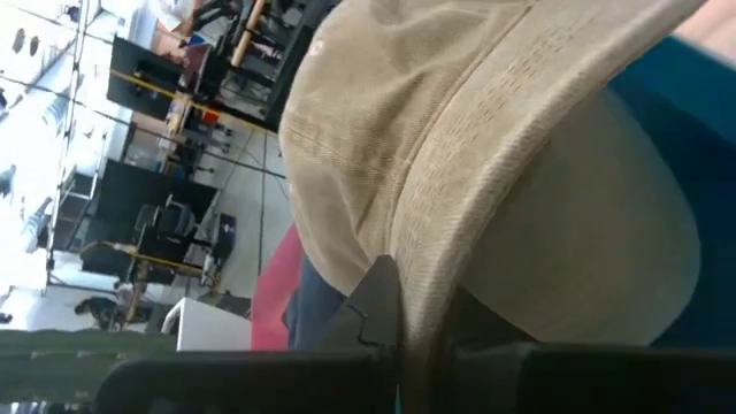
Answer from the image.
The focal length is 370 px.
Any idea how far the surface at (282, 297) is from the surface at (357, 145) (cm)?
29.9 cm

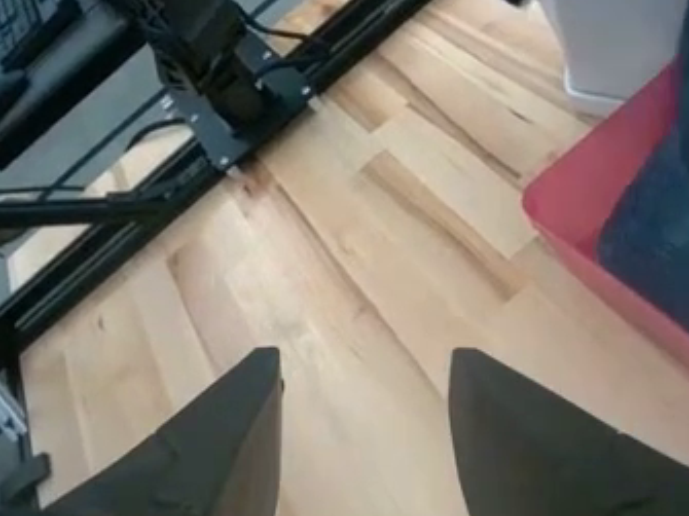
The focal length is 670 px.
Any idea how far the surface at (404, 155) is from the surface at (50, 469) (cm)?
42.0 cm

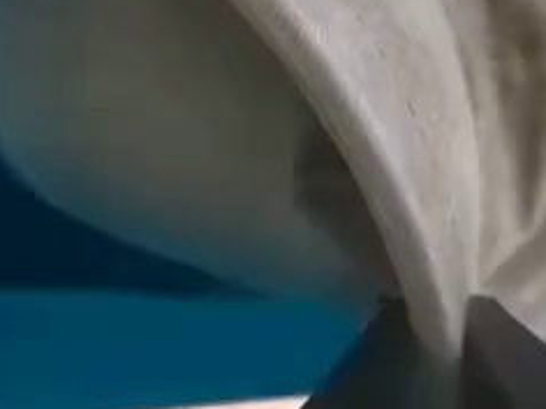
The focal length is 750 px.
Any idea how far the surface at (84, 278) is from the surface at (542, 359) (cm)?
16.2 cm

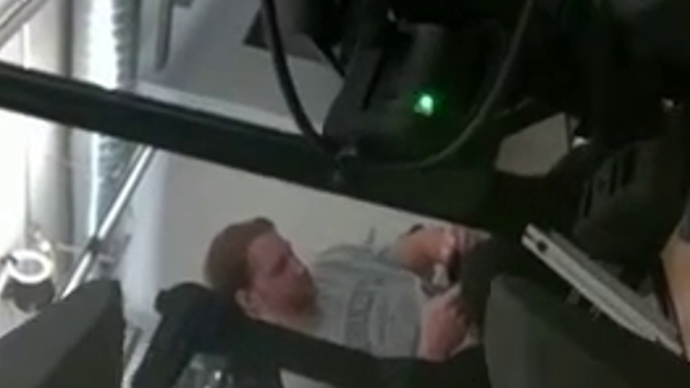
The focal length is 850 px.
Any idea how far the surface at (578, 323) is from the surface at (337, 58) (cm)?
33.0 cm

